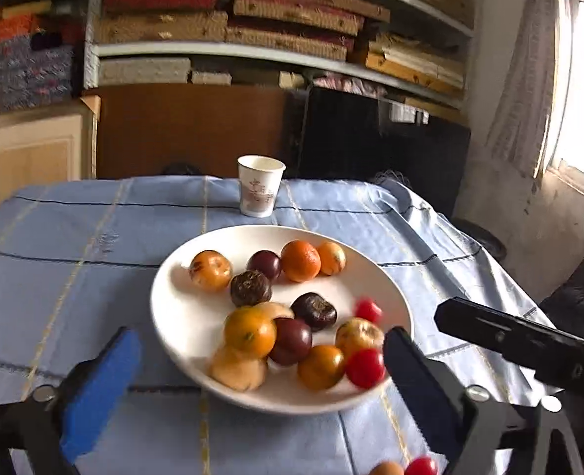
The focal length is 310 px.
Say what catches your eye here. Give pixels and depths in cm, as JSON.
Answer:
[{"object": "orange fruit", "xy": [250, 331], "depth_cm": 19.4}, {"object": "white plate", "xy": [182, 264], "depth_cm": 30.3}, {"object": "paper cup", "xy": [260, 185], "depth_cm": 45.0}, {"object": "bench", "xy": [43, 267], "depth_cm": 27.7}, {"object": "small tomato", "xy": [421, 471], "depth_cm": 15.7}]

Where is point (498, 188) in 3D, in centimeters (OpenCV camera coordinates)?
(111.6, -26.7, 134.4)

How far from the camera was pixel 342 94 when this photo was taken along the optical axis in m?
1.153

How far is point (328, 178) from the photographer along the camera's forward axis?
1305 mm

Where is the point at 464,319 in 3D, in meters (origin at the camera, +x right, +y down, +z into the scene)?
(0.091, 0.042, 0.138)

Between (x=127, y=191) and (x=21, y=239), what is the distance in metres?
0.213

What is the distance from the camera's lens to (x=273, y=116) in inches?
47.45

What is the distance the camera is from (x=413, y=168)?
55.03 inches

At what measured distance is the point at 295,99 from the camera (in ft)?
3.935

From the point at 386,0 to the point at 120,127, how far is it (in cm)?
141.0

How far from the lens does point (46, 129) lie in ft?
2.842

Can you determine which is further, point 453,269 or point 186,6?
point 186,6

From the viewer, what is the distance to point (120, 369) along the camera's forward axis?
0.085 metres

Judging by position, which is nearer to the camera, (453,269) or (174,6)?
(453,269)

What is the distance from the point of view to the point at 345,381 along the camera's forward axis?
0.755ft

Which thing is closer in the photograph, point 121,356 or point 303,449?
point 121,356

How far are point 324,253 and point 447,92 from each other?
1501 millimetres

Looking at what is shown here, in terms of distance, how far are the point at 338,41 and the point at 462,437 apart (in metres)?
1.474
